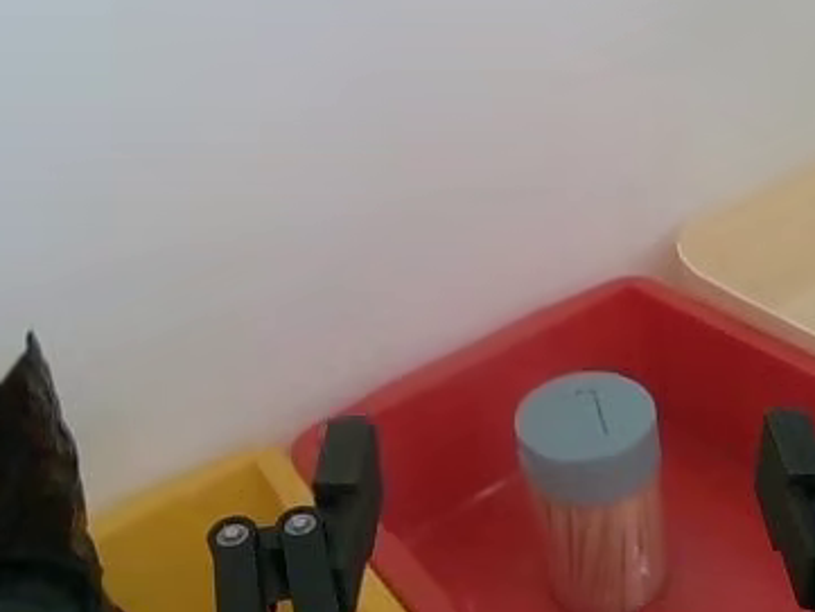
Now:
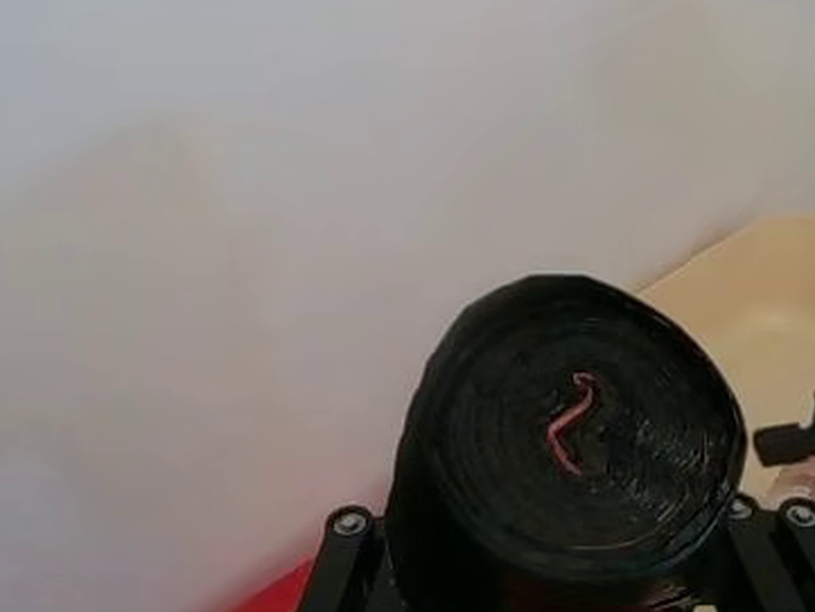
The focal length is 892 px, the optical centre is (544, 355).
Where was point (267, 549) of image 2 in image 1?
[529, 304]
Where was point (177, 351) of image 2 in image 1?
[445, 94]
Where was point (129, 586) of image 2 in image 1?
[424, 294]
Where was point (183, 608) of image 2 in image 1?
[466, 334]
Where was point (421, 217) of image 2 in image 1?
[626, 20]
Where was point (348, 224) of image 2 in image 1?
[565, 15]
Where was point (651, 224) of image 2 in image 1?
out of view
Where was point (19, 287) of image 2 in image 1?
[340, 18]
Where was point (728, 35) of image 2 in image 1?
out of view
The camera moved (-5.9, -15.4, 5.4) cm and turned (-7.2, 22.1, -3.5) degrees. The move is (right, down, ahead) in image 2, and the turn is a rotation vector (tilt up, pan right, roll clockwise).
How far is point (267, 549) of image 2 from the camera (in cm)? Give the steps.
Match in image 1: (529, 304)
Lens distortion: small
With the camera's turn undone = (529, 304) rotated by (7.2, -22.1, 3.5) degrees = (168, 167)
Shift in y = 167 - 549 = -382 px
Pixels from centre = 167 - 355 = -188 px
Depth = (focal length × move down - pixels from centre × move ahead) / shift = (892 × (-15.4) - (-188) × 5.4) / (-382) = (-13736.8 - (-1015.2)) / (-382) = -12721.6 / (-382) = 33.3 cm
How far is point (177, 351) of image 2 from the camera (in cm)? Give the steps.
Match in image 1: (445, 94)
Lens distortion: small
With the camera's turn undone = (445, 94) rotated by (7.2, -22.1, 3.5) degrees = (69, -97)
Shift in y = -97 - 351 = -448 px
Pixels from centre = -97 - 355 = -452 px
Depth = (focal length × move down - pixels from centre × move ahead) / shift = (892 × (-15.4) - (-452) × 5.4) / (-448) = (-13736.8 - (-2440.8)) / (-448) = -11296 / (-448) = 25.2 cm
